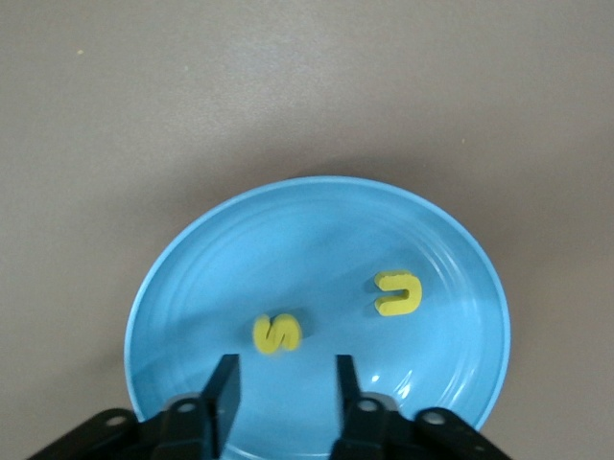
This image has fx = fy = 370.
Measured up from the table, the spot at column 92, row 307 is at 0.0 in.
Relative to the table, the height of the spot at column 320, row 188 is 0.7 in.
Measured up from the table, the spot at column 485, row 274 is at 0.9 in.
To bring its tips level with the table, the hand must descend 1.8 in.
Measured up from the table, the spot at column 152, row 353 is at 0.6 in.
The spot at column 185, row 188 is 0.0 in above the table.
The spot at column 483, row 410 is 1.0 in above the table.
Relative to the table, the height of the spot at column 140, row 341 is 0.8 in.
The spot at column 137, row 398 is 1.0 in above the table.
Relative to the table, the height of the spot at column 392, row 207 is 0.7 in.
